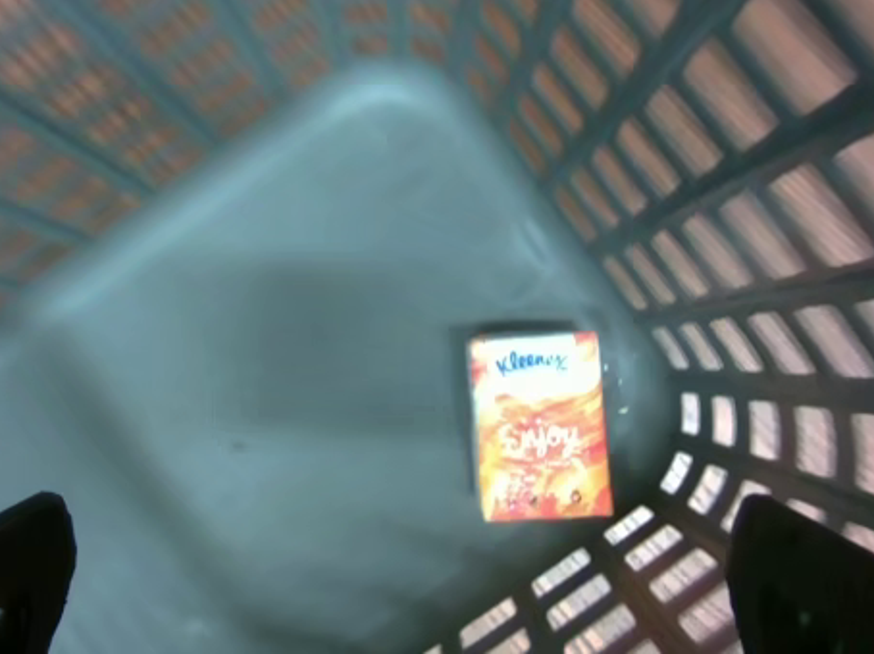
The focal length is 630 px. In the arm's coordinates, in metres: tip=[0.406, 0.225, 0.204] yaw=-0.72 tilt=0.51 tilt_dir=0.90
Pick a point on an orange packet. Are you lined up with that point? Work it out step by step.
Orange packet: pixel (538, 395)
Spot straight below the gripper: (398, 408)
Error right in the image ≈ 0.056 m
Error up in the image ≈ 0.009 m
Image right, in the arm's axes = (cos(yaw), sin(yaw)) = (cos(-0.72), sin(-0.72)) = (0.752, -0.659)
Image up, in the arm's axes = (-sin(yaw), cos(yaw)) = (0.659, 0.752)
Move = error right × image right + error up × image up = 0.056 × (0.752, -0.659) + 0.009 × (0.659, 0.752) = (0.048, -0.030) m
Target = tip + move = (0.406, 0.225) + (0.048, -0.030) = (0.454, 0.195) m
Length of the move = √(0.048² + (-0.030)²) = 0.057 m
Lined up (within 0.02 m)? 0.057 ≥ 0.02, so no
